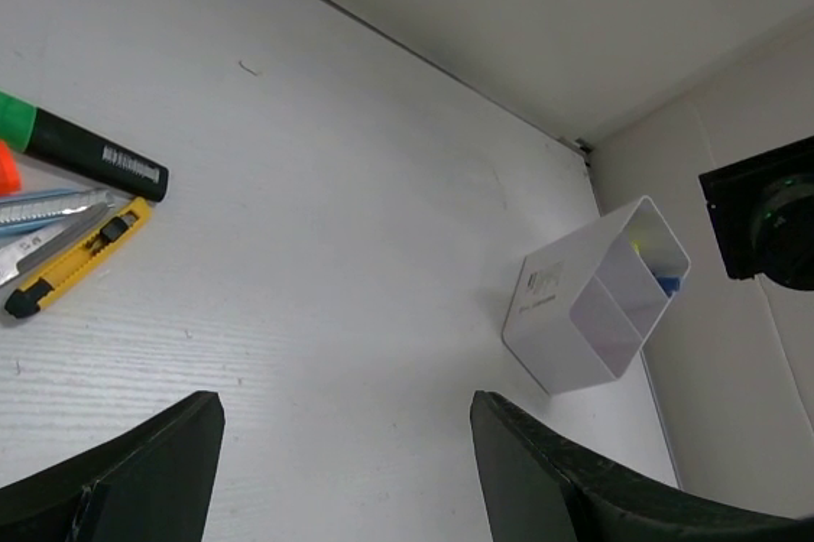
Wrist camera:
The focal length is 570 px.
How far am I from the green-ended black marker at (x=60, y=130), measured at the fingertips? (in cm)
24.5
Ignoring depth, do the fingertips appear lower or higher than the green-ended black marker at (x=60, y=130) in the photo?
lower
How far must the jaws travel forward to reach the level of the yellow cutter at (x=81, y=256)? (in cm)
13.6
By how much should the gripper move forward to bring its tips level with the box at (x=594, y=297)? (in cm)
27.7
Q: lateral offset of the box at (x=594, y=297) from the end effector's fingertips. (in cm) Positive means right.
21.7
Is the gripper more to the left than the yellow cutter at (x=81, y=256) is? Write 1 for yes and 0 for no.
0
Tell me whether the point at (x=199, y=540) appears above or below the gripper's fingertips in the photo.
below
